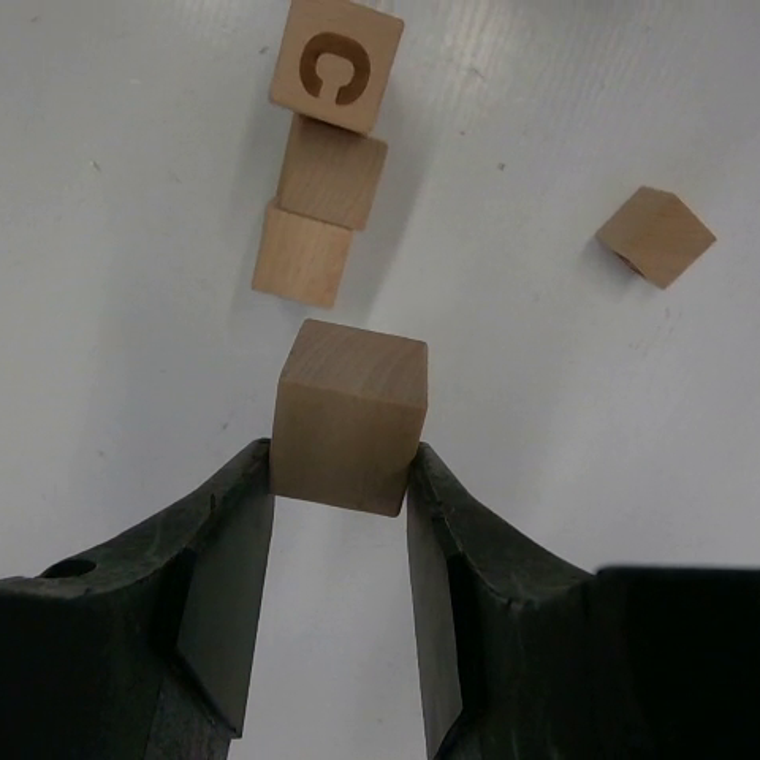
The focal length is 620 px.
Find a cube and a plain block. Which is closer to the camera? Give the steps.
Cube: pixel (303, 252), depth ≈ 21.6 cm
Plain block: pixel (654, 230), depth ≈ 25.8 cm
Compare the depths: 21.6 < 25.8
Answer: cube
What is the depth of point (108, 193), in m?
0.277
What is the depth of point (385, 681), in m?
0.397
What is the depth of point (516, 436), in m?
0.328
